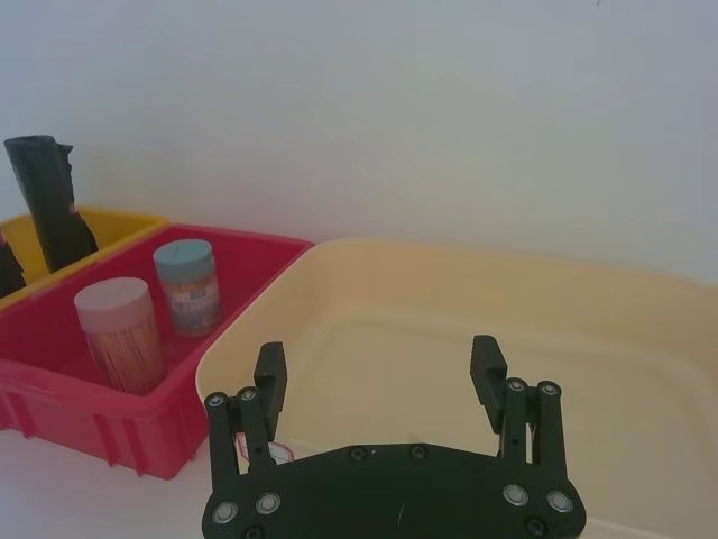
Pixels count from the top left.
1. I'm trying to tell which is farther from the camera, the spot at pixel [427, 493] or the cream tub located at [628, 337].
The cream tub located at [628, 337] is the more distant one.
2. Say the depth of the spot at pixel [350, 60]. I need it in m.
Around 0.386 metres.
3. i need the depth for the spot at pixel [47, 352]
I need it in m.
Looks like 0.349 metres.
